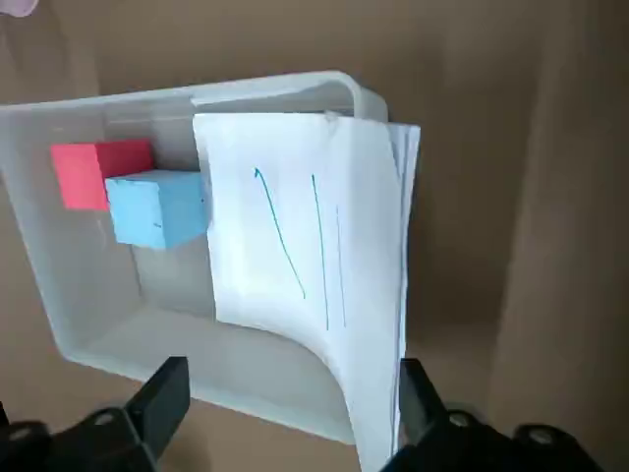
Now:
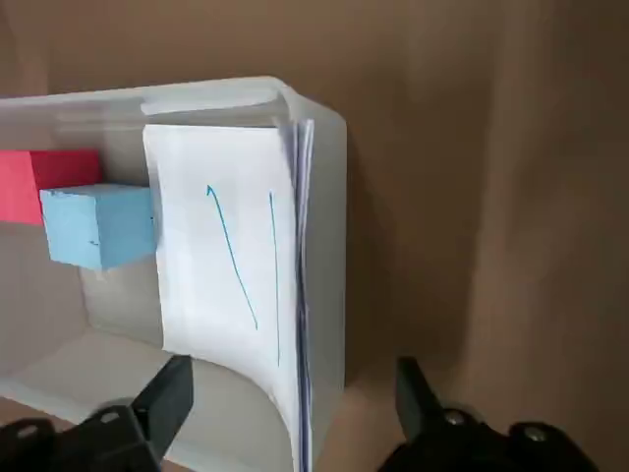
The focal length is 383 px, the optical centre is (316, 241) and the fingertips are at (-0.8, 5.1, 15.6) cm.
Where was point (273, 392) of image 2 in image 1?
[324, 355]
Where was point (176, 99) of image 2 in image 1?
[227, 93]
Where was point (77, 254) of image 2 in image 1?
[142, 235]
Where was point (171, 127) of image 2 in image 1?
[218, 115]
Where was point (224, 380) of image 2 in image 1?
[276, 344]
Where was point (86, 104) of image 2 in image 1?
[141, 101]
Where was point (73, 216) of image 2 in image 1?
[138, 202]
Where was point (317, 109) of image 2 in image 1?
[369, 96]
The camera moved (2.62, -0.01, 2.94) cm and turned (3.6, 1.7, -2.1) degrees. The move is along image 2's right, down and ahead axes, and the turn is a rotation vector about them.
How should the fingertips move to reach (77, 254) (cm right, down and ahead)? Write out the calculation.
In image 1: (142, 235)
Lens distortion: small
Corrected for the turn = (142, 235) rotated by (-3.6, -1.7, 2.1) degrees = (128, 252)
Parallax in x = 128 − 77 = 51 px
Pixels from centre = 128 − 316 = -188 px
Depth = (focal length × move right − pixels from centre × move ahead) ÷ parallax = (383 × 2.62 − (-188) × 2.94) ÷ 51 = (1003.46 − (-552.72)) ÷ 51 = 1556.18 ÷ 51 = 30.5 cm
Right of the camera ≈ -19.3 cm
Down from the camera ≈ 1.0 cm
From the fingertips = (right, down, depth) − fingertips = (-19.3, 1.0, 30.5) − (-0.8, 5.1, 15.6) = (-18.5, -4.1, 14.9) cm
Would the fingertips close on that exact spot? no
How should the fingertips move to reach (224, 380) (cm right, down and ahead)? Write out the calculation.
In image 1: (276, 344)
Lens distortion: small
Corrected for the turn = (276, 344) rotated by (-3.6, -1.7, 2.1) degrees = (259, 369)
Parallax in x = 259 − 224 = 35 px
Pixels from centre = 259 − 316 = -57 px
Depth = (focal length × move right − pixels from centre × move ahead) ÷ parallax = (383 × 2.62 − (-57) × 2.94) ÷ 35 = (1003.46 − (-167.58)) ÷ 35 = 1171.04 ÷ 35 = 33.5 cm
Right of the camera = (x − centre x) × depth ÷ focal length = (224 − 316) × 33.5 ÷ 383 = -8.0 cm
Down from the camera = (y − centre y) × depth ÷ focal length = (380 − 241) × 33.5 ÷ 383 = 12.2 cm
From the fingertips = (right, down, depth) − fingertips = (-8.0, 12.2, 33.5) − (-0.8, 5.1, 15.6) = (-7.2, 7.1, 17.9) cm
Would the fingertips close on that exact spot? no
